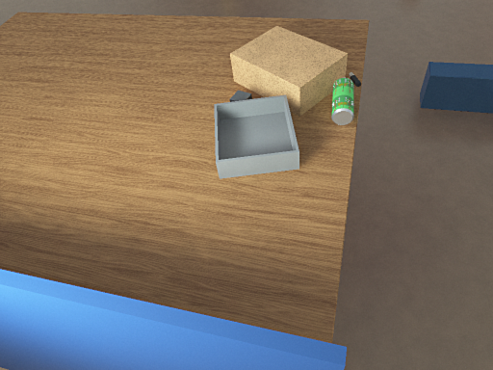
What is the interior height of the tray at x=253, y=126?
4.8 cm

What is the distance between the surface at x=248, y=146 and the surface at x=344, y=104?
25.3 cm

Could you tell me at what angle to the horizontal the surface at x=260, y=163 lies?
90 degrees

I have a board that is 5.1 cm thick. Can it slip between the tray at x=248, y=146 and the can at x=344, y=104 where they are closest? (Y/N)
Y

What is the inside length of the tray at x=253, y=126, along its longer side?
19.5 cm

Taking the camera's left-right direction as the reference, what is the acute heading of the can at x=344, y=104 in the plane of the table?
80 degrees

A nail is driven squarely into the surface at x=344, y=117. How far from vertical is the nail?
90 degrees

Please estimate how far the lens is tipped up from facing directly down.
41 degrees

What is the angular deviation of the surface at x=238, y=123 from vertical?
90 degrees

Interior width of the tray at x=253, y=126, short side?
17.2 cm

